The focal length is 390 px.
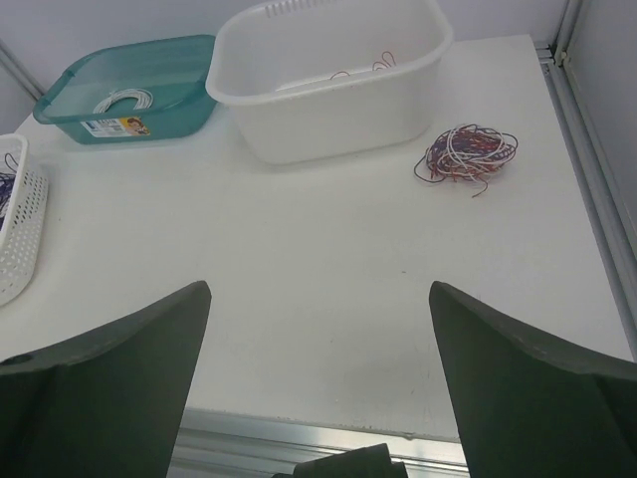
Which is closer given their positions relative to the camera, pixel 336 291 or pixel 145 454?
pixel 145 454

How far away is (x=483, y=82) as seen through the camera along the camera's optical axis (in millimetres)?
656

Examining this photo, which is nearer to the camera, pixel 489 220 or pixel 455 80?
pixel 489 220

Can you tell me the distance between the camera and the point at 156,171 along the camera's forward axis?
0.69 metres

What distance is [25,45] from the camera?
0.88m

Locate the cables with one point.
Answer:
(470, 151)

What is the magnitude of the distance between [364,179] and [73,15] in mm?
732

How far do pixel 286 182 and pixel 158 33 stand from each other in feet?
1.63

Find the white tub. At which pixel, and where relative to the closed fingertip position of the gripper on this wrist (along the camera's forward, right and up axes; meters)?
[328,118], offset (0.391, 0.014, 0.193)

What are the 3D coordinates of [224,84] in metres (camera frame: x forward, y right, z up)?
(0.583, -0.144, 0.241)

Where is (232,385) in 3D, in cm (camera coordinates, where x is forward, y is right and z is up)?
(43.6, -9.8, -15.9)

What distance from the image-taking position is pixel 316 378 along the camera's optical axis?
1.384ft

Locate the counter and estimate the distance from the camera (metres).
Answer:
(328, 259), 0.508 metres

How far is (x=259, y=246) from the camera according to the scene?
21.43 inches

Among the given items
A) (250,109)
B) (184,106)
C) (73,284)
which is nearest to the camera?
(250,109)

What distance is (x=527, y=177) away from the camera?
52.2cm

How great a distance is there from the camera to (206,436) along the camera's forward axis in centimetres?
41.0

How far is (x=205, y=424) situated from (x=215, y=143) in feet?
1.56

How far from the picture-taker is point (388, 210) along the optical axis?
0.54 meters

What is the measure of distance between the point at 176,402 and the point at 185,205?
1.788 ft
